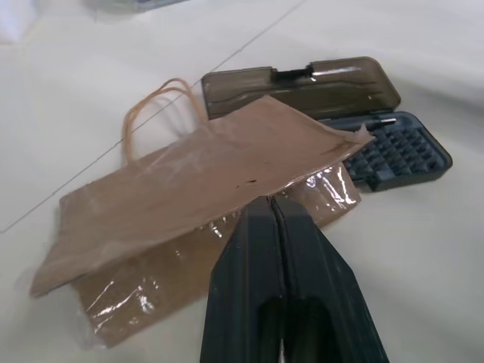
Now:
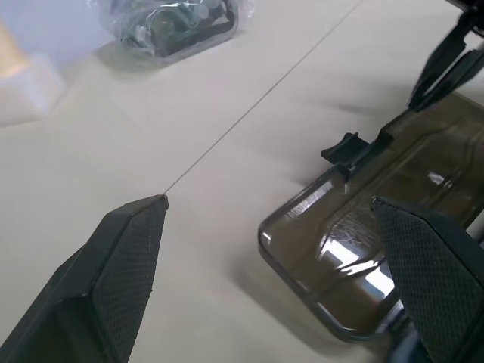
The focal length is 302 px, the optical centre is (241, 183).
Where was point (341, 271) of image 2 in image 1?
moved
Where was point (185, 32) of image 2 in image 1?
out of view
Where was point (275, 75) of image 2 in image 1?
[244, 38]
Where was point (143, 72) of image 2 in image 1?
[119, 13]
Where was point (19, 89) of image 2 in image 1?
out of view
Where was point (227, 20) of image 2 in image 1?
out of view
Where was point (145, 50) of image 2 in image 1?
out of view
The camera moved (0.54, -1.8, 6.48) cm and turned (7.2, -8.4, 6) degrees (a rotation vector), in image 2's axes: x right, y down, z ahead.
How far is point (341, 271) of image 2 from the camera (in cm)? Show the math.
Match in image 1: it moved, so can't triangulate
Depth by eye: about 16.8 cm
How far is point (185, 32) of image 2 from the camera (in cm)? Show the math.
Match in image 1: out of view, so can't triangulate
Depth by eye: about 43.1 cm
